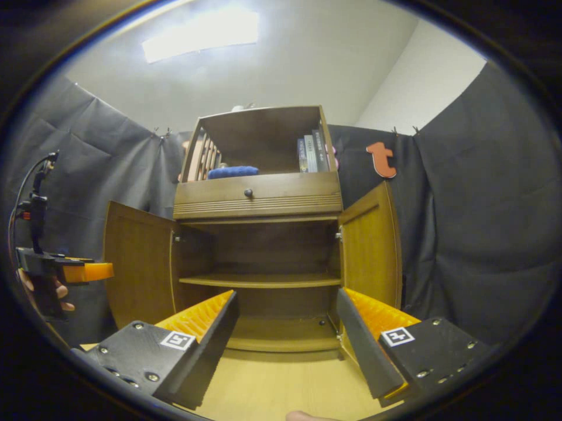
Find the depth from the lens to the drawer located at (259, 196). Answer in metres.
Roughly 0.574 m

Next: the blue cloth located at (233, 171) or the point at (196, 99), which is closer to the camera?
The blue cloth located at (233, 171)

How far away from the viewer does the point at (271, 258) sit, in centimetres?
Roughly 85.7 cm

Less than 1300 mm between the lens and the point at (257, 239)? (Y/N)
Y

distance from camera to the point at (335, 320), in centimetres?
Roughly 58.6 cm

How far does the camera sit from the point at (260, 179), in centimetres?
Roughly 59.4 cm

